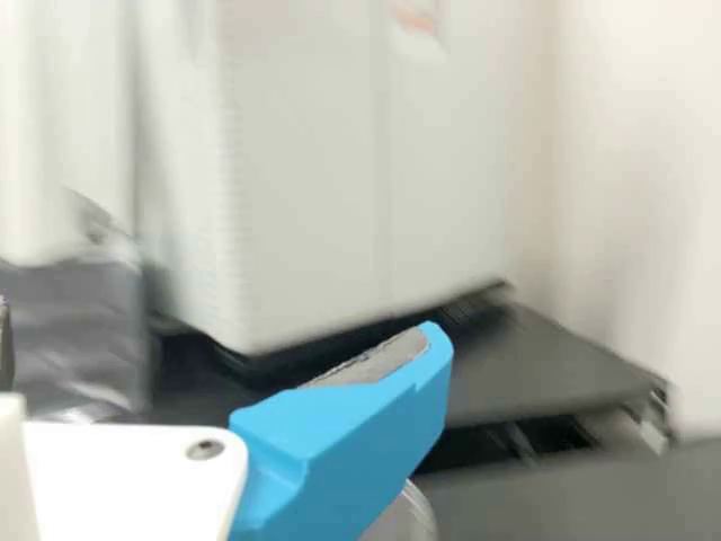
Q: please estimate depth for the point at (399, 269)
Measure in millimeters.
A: 400 mm
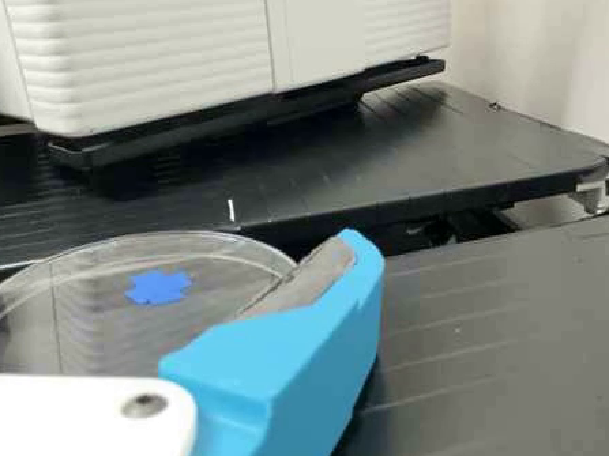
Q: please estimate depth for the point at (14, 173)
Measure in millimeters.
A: 387 mm
